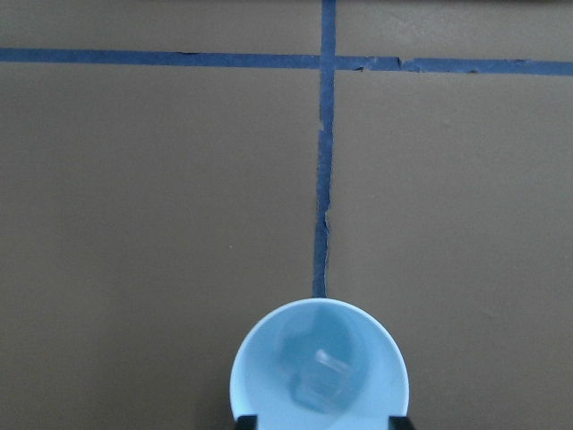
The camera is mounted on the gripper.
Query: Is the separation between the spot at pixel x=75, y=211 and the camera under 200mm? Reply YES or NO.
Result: NO
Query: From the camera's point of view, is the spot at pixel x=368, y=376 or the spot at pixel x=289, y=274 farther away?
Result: spot at pixel x=289, y=274
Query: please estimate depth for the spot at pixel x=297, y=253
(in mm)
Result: 268
